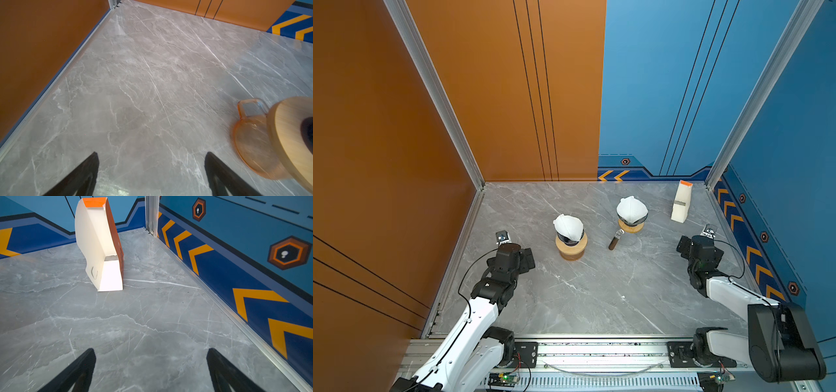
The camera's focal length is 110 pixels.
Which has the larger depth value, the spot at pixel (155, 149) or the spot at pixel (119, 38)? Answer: The spot at pixel (119, 38)
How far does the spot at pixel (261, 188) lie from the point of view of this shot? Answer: Around 19.3 centimetres
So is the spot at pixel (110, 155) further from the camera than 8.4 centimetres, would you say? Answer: Yes
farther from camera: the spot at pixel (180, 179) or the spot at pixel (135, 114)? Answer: The spot at pixel (135, 114)
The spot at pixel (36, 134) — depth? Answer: Around 21.0 centimetres
